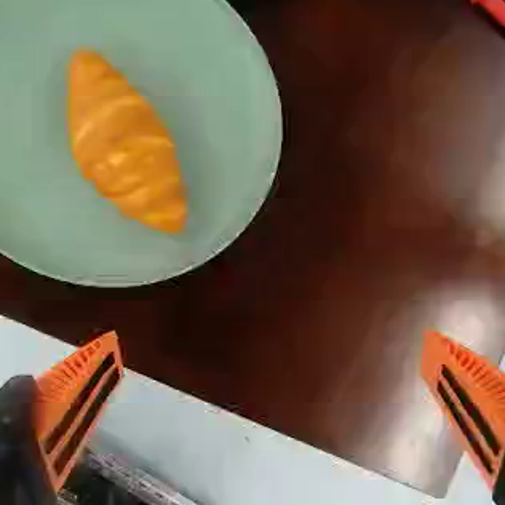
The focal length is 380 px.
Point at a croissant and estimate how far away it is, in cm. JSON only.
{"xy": [122, 146], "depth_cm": 25.9}
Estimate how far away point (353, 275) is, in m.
0.340
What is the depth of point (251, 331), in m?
0.323
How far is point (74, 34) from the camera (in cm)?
29.0
